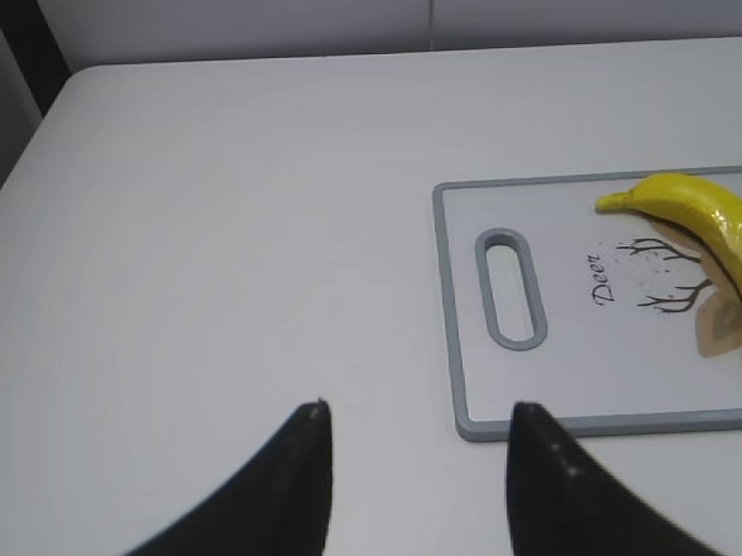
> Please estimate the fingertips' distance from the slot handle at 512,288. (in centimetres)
About 33.5 centimetres.
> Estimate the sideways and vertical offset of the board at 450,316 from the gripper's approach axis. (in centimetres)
Right: 2.6 centimetres / down: 9.9 centimetres.
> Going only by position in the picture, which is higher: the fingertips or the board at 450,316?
The board at 450,316.
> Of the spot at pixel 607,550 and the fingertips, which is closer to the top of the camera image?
The fingertips.
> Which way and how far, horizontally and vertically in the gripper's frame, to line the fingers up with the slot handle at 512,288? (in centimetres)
Right: 7.1 centimetres / down: 8.6 centimetres.
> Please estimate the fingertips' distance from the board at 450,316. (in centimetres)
About 31.3 centimetres.
